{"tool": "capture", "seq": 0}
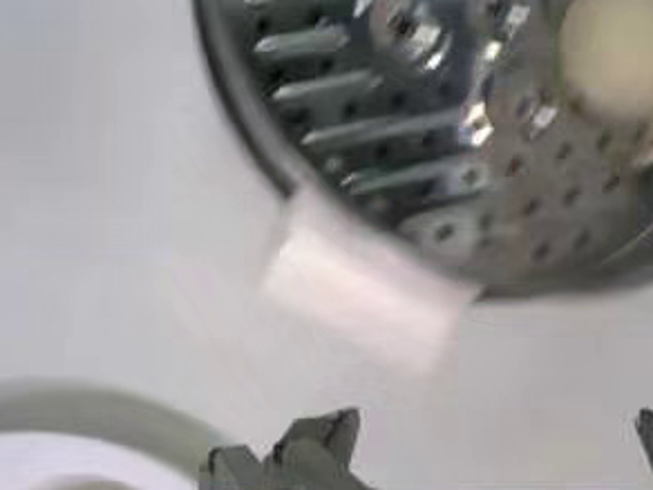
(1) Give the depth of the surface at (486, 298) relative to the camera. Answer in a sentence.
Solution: Looking through the camera, the surface at (486, 298) is about 29.9 centimetres away.
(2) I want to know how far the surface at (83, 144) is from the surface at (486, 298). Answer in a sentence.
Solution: Measured in 3D, the distance from the surface at (83, 144) to the surface at (486, 298) is 29.4 centimetres.
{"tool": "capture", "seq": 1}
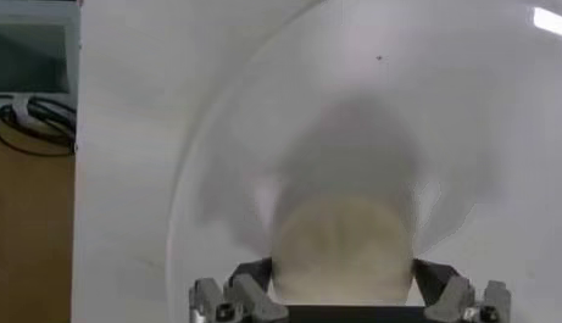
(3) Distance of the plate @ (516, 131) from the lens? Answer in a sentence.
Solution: The camera sees the plate @ (516, 131) at a depth of 23.2 centimetres.
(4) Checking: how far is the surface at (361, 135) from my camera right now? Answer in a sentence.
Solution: The surface at (361, 135) lies at roughly 24.0 centimetres from the camera.
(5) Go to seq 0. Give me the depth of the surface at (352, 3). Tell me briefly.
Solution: The surface at (352, 3) is at a depth of 36.1 centimetres.
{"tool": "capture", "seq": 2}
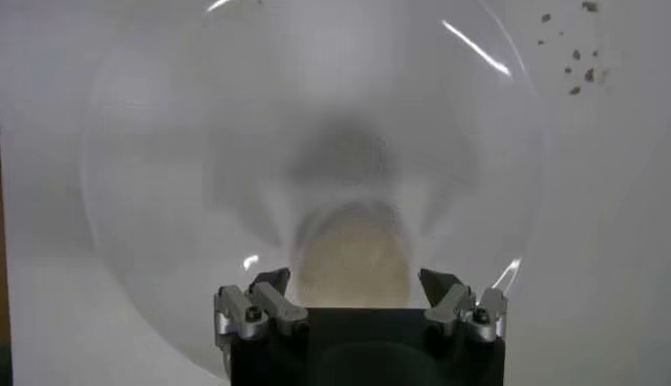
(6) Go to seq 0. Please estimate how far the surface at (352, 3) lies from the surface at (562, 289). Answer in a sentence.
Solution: The actual distance between the surface at (352, 3) and the surface at (562, 289) is close to 17.1 centimetres.
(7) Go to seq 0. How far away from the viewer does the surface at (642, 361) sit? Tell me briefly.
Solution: The surface at (642, 361) is at a depth of 51.8 centimetres.
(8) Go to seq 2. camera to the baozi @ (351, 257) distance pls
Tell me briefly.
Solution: The depth at the baozi @ (351, 257) is 26.2 centimetres.
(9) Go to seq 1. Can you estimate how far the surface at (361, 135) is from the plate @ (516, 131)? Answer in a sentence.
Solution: Taking depth into account, the plate @ (516, 131) and the surface at (361, 135) are 9.5 centimetres apart.
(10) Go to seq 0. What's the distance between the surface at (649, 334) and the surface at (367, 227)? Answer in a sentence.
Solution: The surface at (649, 334) and the surface at (367, 227) are 32.9 centimetres apart.
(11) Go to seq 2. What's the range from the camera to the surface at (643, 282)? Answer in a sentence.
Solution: By my estimate, the surface at (643, 282) is 29.3 centimetres from the camera.
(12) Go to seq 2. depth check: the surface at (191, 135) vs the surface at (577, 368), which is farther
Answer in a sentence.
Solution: Of the surface at (191, 135) and the surface at (577, 368), the one sitting further away is the surface at (577, 368).
